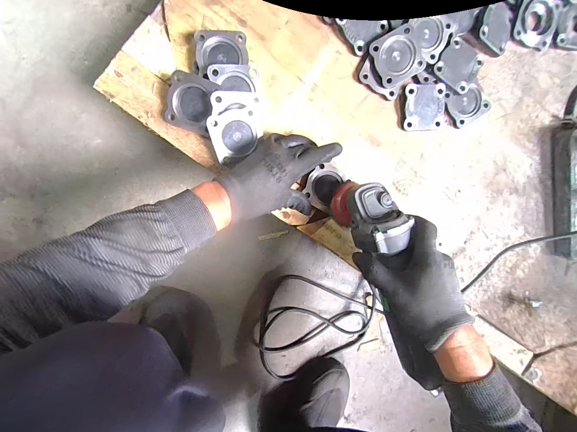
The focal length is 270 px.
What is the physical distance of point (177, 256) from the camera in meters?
0.30

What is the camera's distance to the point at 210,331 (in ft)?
1.68

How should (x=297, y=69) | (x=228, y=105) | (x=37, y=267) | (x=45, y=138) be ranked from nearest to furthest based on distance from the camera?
(x=37, y=267) → (x=228, y=105) → (x=297, y=69) → (x=45, y=138)

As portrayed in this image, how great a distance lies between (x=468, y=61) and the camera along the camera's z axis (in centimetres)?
41.9

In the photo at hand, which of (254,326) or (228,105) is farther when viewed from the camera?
(254,326)

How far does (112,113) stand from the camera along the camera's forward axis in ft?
1.50

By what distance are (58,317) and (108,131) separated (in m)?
0.35

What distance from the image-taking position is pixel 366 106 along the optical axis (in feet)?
1.38

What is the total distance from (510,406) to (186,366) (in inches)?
18.30

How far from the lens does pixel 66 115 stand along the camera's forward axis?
1.490ft

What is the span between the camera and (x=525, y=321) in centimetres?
48.6

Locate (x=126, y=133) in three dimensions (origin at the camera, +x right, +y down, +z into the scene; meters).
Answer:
(-0.280, -0.143, 0.465)

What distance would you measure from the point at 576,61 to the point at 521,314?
45.2 centimetres

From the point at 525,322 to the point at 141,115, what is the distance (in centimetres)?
72.1

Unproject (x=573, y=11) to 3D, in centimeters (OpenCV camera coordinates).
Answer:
(46.4, -33.5, 43.8)

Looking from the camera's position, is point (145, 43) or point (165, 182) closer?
point (145, 43)

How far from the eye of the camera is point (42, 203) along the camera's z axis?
1.533 feet

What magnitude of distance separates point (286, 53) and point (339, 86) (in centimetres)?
9.1

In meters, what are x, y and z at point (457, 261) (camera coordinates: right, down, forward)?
(0.293, 0.080, 0.466)

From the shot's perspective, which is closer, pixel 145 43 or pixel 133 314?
pixel 145 43

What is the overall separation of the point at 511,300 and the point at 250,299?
476mm

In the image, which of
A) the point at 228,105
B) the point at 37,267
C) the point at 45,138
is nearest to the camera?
the point at 37,267

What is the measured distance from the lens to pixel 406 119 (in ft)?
1.39
